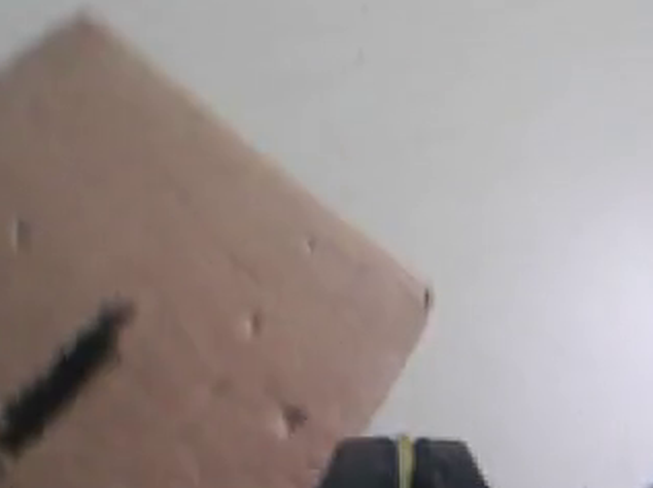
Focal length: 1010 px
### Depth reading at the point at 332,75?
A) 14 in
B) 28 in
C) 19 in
C) 19 in

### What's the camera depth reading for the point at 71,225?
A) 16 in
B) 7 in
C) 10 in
C) 10 in

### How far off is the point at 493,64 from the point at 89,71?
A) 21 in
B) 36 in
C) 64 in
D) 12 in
D) 12 in

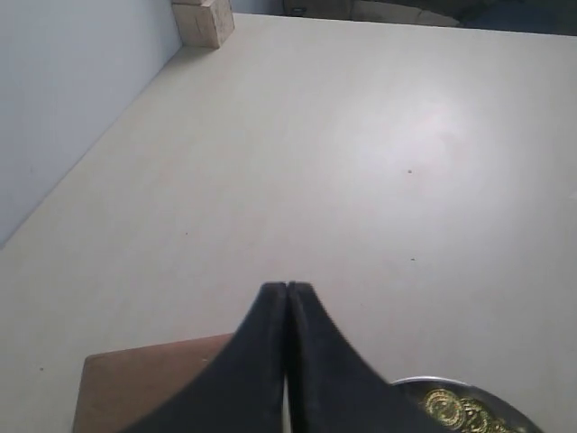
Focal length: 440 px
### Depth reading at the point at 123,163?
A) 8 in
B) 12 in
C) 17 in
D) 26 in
D) 26 in

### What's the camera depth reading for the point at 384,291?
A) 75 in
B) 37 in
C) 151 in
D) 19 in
D) 19 in

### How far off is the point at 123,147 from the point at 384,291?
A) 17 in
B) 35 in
A) 17 in

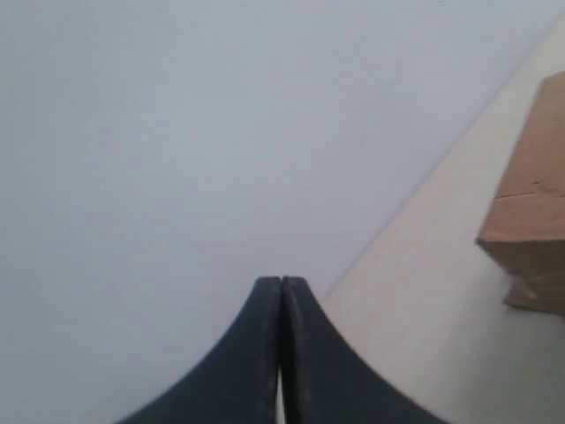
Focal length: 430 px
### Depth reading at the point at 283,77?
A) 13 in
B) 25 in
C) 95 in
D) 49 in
B) 25 in

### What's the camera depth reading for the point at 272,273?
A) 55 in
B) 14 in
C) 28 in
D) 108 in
C) 28 in

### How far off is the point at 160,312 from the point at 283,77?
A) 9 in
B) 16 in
B) 16 in

